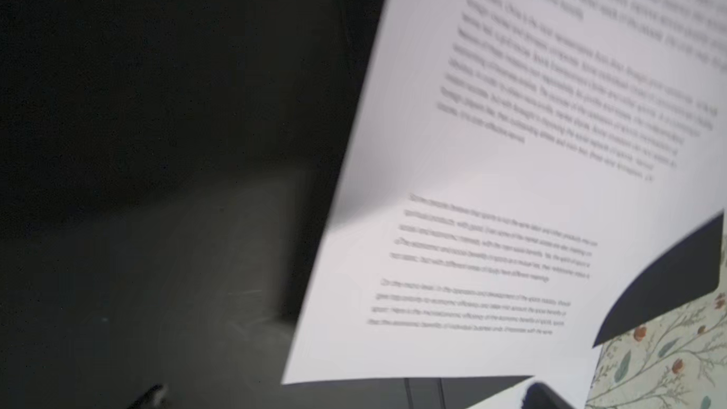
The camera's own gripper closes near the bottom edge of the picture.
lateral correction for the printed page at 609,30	Right.
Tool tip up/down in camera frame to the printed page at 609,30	Up.
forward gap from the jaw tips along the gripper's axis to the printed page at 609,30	11.7 centimeters.
